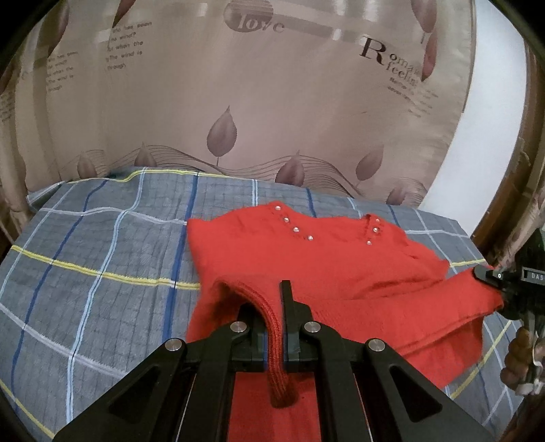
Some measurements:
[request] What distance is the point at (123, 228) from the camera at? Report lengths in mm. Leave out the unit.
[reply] 237
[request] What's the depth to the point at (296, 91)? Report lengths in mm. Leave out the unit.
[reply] 284
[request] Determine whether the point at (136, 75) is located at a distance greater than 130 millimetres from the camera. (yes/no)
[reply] yes
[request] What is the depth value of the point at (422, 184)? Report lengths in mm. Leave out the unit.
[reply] 432
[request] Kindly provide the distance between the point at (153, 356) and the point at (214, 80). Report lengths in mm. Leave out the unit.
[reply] 353
